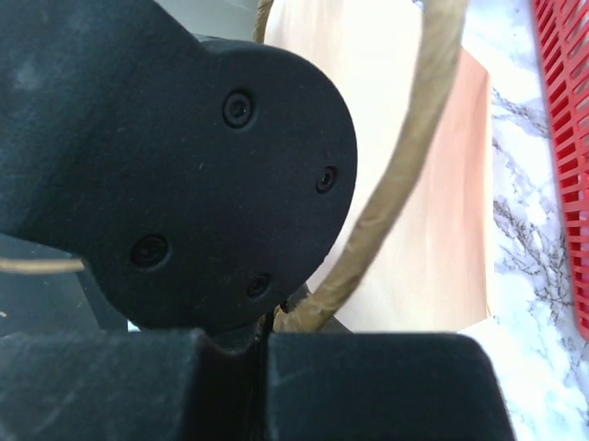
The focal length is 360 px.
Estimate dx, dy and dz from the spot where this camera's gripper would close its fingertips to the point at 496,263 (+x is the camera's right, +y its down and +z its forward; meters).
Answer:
(0.217, 0.024, 0.231)

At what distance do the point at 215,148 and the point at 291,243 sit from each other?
0.100ft

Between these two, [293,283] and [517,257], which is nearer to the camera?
[293,283]

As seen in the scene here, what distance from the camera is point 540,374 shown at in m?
0.363

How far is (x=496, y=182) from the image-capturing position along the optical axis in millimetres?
385

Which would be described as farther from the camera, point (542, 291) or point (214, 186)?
point (542, 291)

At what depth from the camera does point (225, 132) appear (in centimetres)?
6.0

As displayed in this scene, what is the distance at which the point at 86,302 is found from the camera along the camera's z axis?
0.460m

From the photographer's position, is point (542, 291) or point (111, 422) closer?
point (111, 422)

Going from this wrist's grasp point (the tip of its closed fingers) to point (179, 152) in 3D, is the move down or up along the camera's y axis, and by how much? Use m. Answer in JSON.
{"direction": "up", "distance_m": 0.031}

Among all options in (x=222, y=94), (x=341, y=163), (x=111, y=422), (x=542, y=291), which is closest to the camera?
(x=111, y=422)

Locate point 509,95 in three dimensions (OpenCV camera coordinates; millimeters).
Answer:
(231, -139, 389)

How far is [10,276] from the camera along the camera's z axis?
482mm

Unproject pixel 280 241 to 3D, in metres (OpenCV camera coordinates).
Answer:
(-0.004, 0.004, 0.080)

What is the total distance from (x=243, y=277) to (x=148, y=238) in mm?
24

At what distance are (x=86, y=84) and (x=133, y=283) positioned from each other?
3.3 cm

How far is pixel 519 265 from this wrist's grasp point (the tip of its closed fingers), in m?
0.330

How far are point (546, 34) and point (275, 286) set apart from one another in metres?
0.425

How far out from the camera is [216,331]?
79mm

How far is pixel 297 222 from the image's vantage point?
81 millimetres

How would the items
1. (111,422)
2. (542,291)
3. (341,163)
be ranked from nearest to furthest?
1. (111,422)
2. (341,163)
3. (542,291)

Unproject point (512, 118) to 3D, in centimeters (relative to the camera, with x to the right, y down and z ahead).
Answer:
(23.3, -11.3, 38.7)

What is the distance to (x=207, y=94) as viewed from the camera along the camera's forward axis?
2.19 inches

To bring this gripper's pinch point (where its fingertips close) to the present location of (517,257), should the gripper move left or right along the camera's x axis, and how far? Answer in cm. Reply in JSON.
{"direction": "right", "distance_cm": 23.8}

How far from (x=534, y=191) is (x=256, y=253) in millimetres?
399

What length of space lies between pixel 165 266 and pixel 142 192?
0.60 inches

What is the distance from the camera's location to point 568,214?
1.152ft
